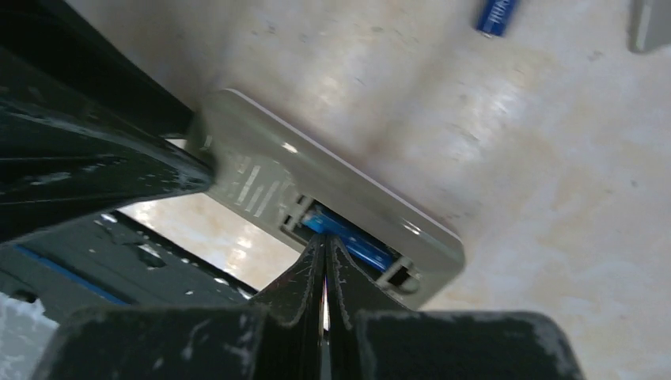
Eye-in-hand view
camera depth of the surface at <20, 248> (centimeters): 21
depth order the surface at <220, 70> vs the surface at <132, 302> - farther: surface at <132, 302>
estimated depth of the surface at <607, 85> (centimeters): 12
Distance (the surface at <220, 70>, the surface at <47, 87>) (centimeters): 7
